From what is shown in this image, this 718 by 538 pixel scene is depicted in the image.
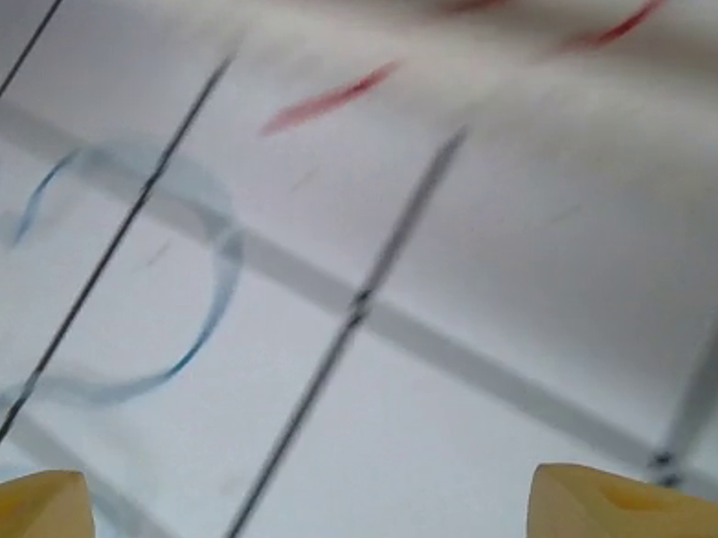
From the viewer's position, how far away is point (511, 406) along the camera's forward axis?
222 mm

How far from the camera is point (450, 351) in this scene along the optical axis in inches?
9.10

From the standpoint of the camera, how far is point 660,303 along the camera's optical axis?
0.220m

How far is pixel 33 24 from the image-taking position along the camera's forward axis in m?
0.318

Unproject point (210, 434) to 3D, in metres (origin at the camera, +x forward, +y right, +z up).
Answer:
(0.244, -0.050, -0.056)

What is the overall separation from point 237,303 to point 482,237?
0.087 m

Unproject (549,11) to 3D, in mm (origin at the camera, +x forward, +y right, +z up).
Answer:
(249, 65, 88)

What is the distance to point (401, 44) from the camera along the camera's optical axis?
175mm

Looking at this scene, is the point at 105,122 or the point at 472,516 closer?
the point at 472,516

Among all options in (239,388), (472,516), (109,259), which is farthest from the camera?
(109,259)

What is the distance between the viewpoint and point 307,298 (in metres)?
0.248

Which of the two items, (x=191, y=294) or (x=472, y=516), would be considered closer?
(x=472, y=516)

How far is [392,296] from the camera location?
0.241 meters

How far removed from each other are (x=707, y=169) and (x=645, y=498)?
154mm

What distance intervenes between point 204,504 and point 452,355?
0.311ft

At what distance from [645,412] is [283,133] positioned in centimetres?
15.2

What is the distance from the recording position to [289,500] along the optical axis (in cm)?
23.2

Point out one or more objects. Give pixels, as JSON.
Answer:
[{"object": "blue cable", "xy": [208, 329]}]
